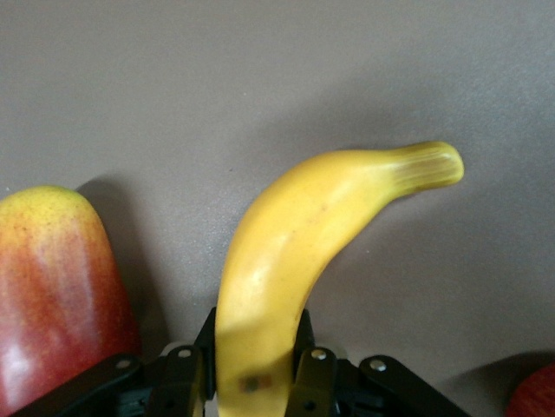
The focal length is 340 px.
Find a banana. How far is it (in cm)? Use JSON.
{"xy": [303, 219], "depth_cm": 11.9}
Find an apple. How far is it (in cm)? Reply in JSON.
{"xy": [66, 314], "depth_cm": 12.6}
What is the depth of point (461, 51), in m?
0.137
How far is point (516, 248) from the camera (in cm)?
13.9
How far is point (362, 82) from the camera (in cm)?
14.4
